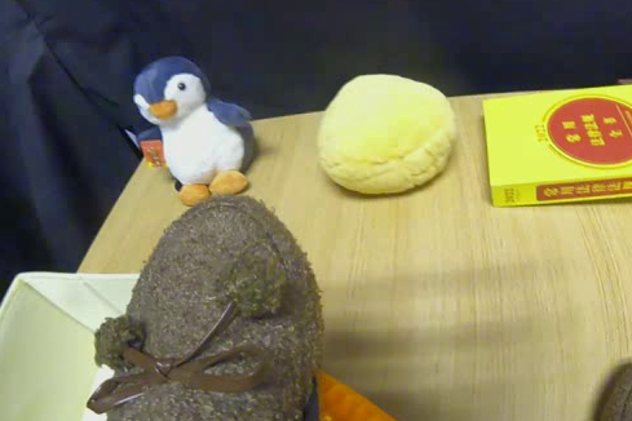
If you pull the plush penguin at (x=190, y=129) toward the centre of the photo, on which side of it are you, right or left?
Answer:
Right.
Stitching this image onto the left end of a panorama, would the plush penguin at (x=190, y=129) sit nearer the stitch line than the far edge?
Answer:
No.
